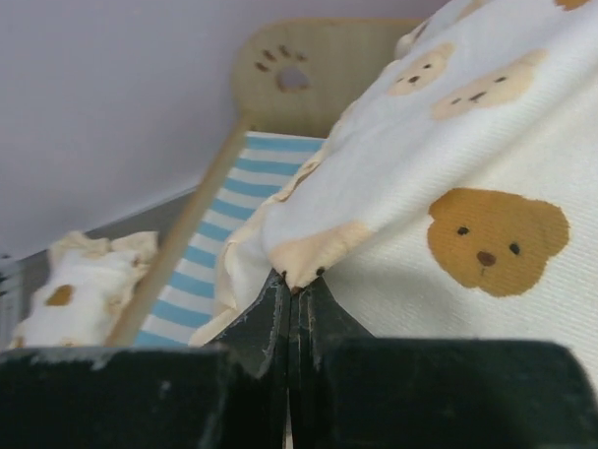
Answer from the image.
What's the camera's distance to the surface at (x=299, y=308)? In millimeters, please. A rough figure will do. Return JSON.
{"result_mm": 102}

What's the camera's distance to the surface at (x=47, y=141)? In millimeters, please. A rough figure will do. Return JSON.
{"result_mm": 617}

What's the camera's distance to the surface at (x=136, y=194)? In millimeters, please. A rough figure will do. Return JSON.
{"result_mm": 738}

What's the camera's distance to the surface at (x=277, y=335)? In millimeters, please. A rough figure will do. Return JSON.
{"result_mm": 86}

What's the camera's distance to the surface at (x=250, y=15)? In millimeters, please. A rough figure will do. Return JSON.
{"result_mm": 589}

